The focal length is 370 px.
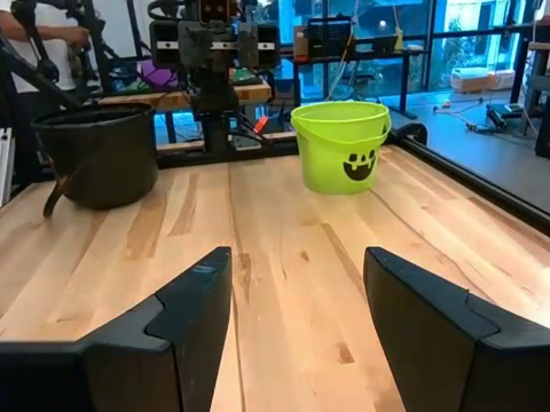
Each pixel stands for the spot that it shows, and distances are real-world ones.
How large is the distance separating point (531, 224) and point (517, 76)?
4.214 metres

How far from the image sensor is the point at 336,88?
3776 millimetres

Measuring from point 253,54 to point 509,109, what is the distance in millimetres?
4028

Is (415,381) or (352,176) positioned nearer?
(415,381)

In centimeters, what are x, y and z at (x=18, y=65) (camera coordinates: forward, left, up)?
(62.4, 43.6, 23.9)

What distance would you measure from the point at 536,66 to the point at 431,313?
13.892 feet

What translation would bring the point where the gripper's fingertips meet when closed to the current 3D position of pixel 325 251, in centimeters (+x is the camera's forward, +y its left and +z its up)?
(31.9, -4.8, -3.3)

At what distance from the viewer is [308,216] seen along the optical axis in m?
0.506

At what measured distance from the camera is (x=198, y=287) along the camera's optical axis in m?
0.078

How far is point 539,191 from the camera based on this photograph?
96.79 inches

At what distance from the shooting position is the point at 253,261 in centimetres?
41.8

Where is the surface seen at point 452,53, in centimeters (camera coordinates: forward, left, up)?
(407.4, -193.7, 167.5)

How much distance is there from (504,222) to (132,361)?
1.679 ft

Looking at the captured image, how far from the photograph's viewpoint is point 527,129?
3602 millimetres

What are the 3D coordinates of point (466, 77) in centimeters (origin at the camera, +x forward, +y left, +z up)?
(416.9, -214.7, 144.3)

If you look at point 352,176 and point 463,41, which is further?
point 463,41

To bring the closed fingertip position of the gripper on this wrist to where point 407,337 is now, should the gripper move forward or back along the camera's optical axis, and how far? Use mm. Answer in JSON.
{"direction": "back", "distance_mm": 25}

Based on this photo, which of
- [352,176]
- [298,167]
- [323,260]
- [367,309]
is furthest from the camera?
[298,167]

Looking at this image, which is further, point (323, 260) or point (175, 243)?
point (175, 243)

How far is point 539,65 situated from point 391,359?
4223mm

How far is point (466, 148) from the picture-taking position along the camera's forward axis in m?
3.327

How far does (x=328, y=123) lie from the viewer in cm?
51.1

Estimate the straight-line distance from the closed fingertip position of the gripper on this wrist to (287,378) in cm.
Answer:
19.8

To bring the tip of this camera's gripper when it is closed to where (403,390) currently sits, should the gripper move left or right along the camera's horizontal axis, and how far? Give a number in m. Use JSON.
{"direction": "right", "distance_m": 0.020}

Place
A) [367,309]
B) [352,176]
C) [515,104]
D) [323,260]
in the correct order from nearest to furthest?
[367,309] → [323,260] → [352,176] → [515,104]

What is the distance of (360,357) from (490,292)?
15.0cm

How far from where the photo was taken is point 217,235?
1.568ft
